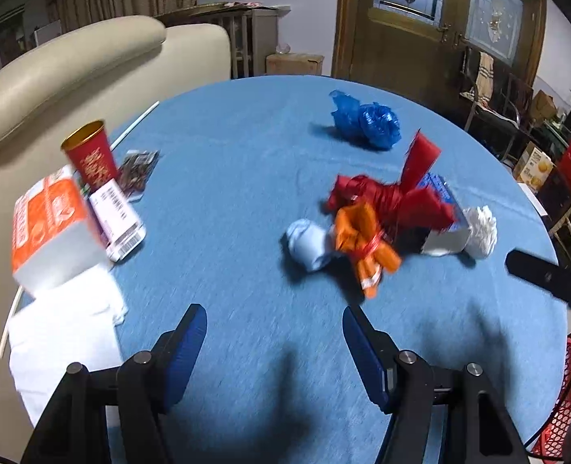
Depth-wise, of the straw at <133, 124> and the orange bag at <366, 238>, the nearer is the orange bag.
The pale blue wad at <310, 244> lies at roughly 18.1 cm from the camera.
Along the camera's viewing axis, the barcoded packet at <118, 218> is 21.1 cm out.
